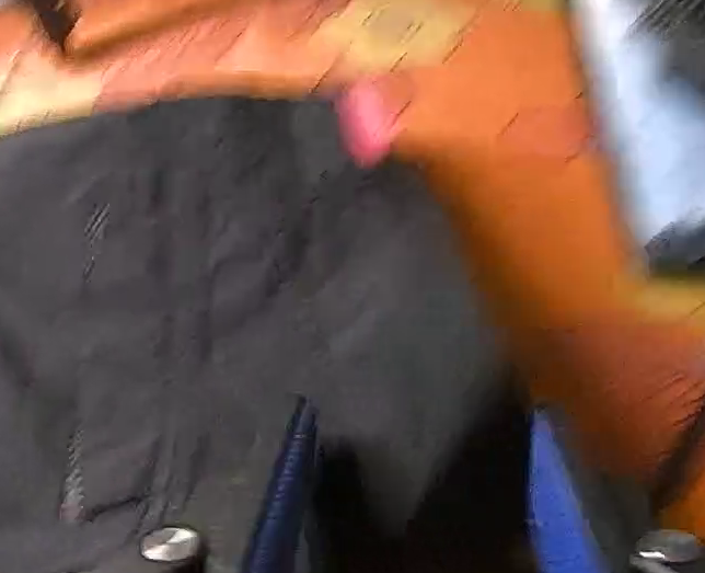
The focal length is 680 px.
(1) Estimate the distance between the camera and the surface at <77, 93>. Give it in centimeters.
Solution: 29.5 centimeters
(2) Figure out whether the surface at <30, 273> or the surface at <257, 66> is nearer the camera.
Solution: the surface at <30, 273>
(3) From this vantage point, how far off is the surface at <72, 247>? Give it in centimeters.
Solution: 22.9 centimeters
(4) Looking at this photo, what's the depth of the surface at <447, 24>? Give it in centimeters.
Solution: 28.2 centimeters
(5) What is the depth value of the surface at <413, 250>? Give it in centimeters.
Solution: 17.6 centimeters
